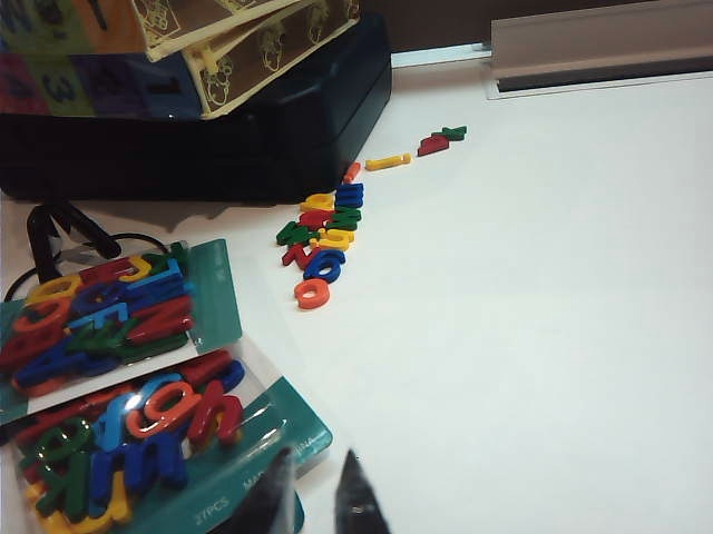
Of the spot at pixel (x=480, y=75) and the spot at pixel (x=51, y=375), which is a longer way from the camera? Return JSON. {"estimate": "spot at pixel (x=480, y=75)"}
Of the spot at pixel (x=273, y=444) and the spot at pixel (x=305, y=211), which is a longer way from the camera? Return JSON. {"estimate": "spot at pixel (x=305, y=211)"}
Of the spot at pixel (x=49, y=303) and the spot at pixel (x=251, y=512), which is a longer way from the camera? Return JSON. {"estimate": "spot at pixel (x=49, y=303)"}
Give me the range from the camera to the spot at pixel (x=371, y=336). In cm, please. Return JSON. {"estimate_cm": 28.9}
Tell me how far it is between the spot at pixel (x=273, y=444) and the spot at pixel (x=49, y=303). In cm, please. Return JSON. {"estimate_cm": 17.2}
